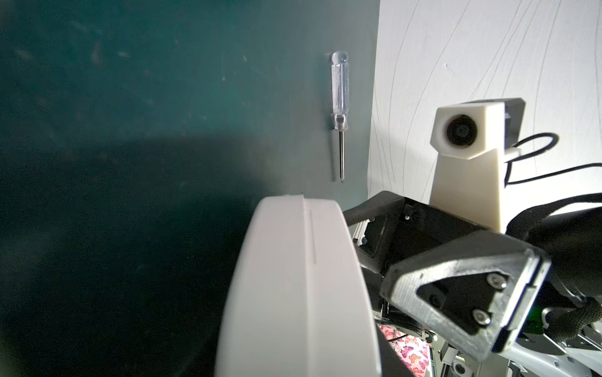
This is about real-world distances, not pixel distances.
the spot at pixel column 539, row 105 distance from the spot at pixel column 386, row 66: 12.6 inches.
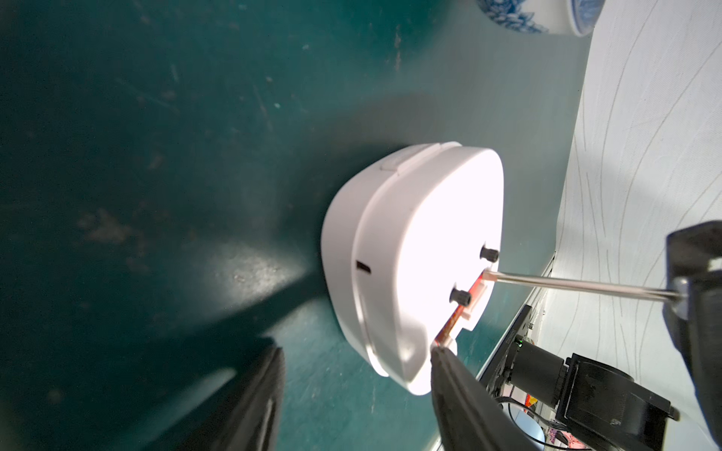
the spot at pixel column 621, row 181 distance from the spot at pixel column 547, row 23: 21.4 inches.
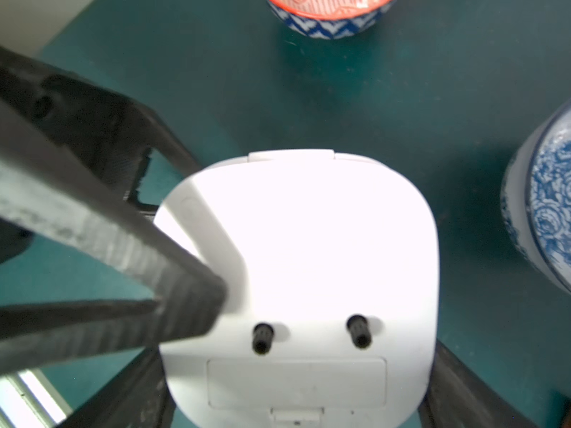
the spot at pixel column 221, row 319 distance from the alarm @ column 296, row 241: 1.2 inches.
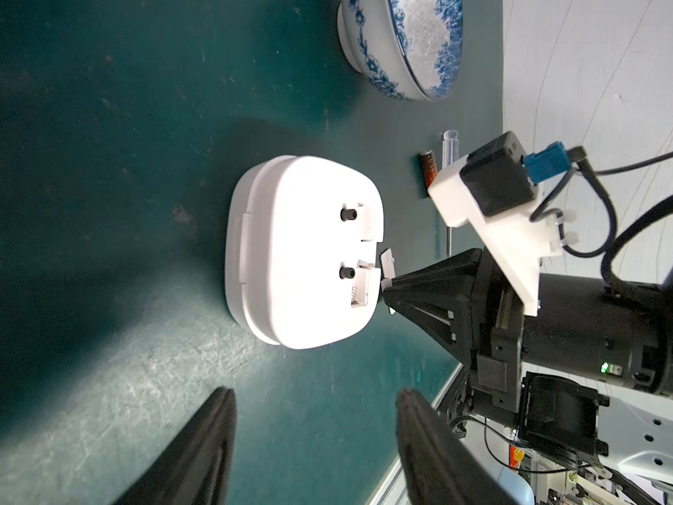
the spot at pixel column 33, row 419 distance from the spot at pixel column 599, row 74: 29.5 inches.
